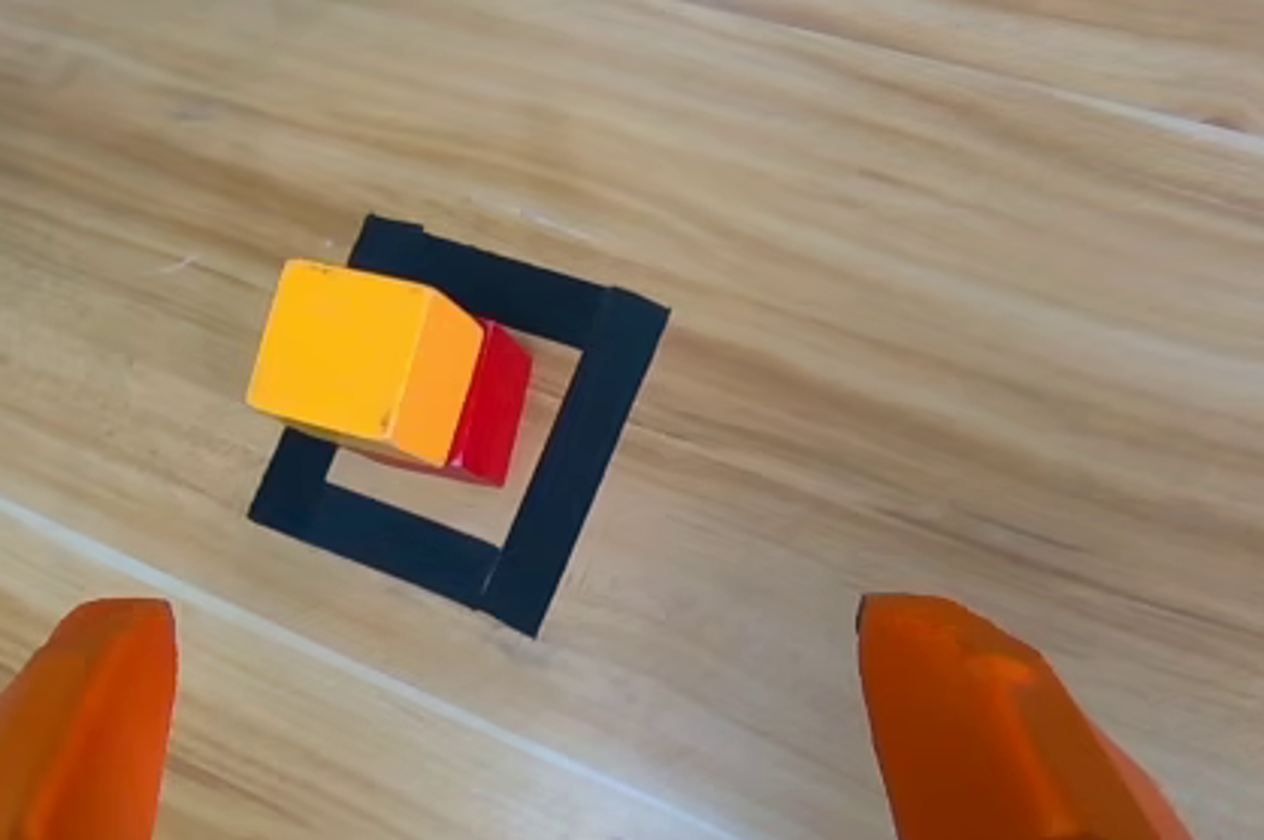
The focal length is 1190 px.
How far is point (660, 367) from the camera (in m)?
0.338
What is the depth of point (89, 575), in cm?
39.0
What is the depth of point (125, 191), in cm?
40.1
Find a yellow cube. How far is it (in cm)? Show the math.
Pixel: (367, 358)
Endpoints: (268, 330), (468, 388)
Span in pixels = √((468 - 268)² + (388 - 330)²) = 208 px
Physical span ≈ 5.2 cm
Distance = focal length · physical span / span in pixels = 1190 · 5.2 / 208 = 29.8 cm
